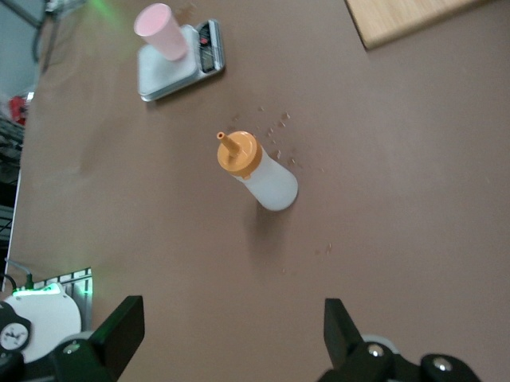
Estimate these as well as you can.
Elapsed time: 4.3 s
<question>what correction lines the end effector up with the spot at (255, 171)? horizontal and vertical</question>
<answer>1.1 centimeters to the right and 6.1 centimeters up.</answer>
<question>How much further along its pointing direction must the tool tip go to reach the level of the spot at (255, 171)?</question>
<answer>20.8 centimeters.</answer>
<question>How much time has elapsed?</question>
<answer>4.3 seconds</answer>
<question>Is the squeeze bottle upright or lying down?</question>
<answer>The squeeze bottle is standing upright.</answer>
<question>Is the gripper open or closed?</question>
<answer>The gripper is open.</answer>
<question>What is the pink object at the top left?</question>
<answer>Cup</answer>
